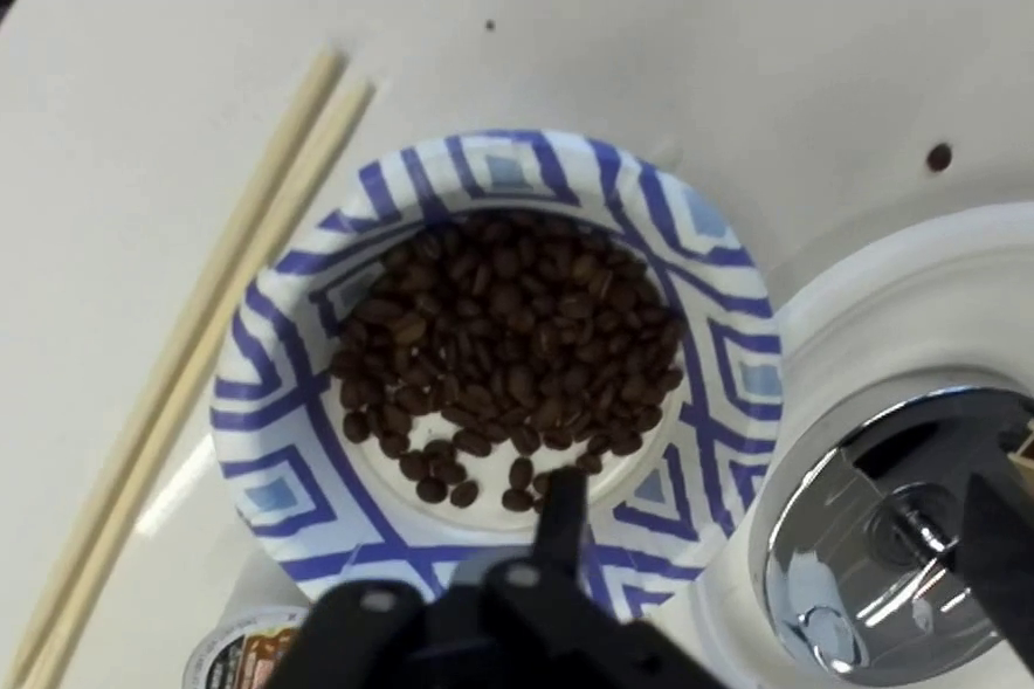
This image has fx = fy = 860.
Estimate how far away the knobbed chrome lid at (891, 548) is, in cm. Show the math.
Actual size ≈ 12.6 cm
Endpoints: (810, 661), (1010, 383)
Size in the image = √((1010 - 810)² + (661 - 383)²) = 342 px
Distance = focal length · actual size / size in the image = 860 · 12.6 / 342 = 31.7 cm
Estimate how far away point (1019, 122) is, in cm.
26.3
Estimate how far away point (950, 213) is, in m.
0.27
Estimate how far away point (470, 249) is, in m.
0.23
